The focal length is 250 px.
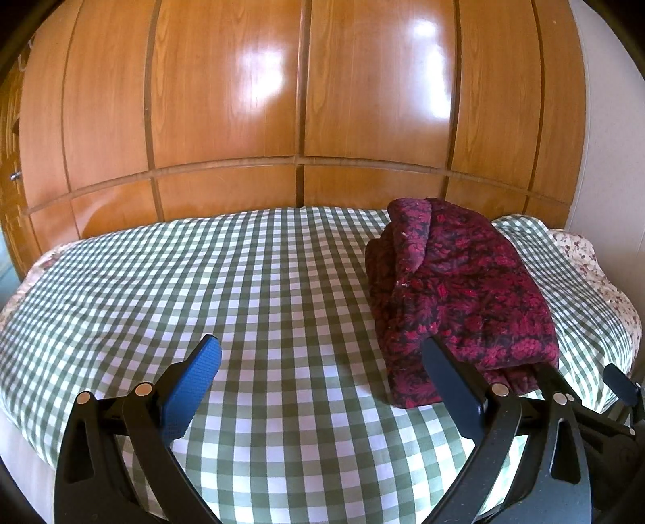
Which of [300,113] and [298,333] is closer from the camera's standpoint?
[298,333]

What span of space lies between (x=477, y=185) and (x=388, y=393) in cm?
69.1

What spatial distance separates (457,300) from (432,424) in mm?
120

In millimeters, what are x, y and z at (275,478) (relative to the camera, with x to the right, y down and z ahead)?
(-38, 165, 144)

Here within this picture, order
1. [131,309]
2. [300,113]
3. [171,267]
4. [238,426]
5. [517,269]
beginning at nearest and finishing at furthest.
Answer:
[238,426] → [517,269] → [131,309] → [171,267] → [300,113]

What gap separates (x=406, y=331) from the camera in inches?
6.31

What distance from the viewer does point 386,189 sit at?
0.613 metres

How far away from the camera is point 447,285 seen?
204 mm

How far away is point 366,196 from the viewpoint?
0.621 metres

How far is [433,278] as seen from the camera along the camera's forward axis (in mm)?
206

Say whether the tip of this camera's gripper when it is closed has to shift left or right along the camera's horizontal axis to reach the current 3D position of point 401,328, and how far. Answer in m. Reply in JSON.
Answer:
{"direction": "right", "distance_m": 0.054}

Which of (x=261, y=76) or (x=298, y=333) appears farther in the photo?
(x=261, y=76)

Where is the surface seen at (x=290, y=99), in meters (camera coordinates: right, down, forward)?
(-0.075, -0.395, 0.469)

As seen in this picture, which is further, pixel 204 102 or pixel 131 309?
pixel 204 102

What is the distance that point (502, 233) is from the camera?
0.593 metres

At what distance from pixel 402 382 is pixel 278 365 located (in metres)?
0.129

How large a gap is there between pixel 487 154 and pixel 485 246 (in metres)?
0.559

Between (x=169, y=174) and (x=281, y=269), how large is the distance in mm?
429

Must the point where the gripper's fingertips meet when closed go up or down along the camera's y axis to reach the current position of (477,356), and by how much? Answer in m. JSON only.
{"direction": "down", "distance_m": 0.030}

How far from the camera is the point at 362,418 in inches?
7.75

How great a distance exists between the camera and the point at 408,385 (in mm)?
189

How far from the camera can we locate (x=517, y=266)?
21.9cm

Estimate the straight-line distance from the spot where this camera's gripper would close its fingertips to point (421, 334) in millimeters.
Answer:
75

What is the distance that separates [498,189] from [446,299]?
708 millimetres

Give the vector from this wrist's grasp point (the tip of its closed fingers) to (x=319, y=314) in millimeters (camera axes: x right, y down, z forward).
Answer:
(-5, 22, 188)

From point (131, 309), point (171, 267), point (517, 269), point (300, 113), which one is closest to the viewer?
point (517, 269)

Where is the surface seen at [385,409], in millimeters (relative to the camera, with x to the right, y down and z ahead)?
(59, 131, 204)
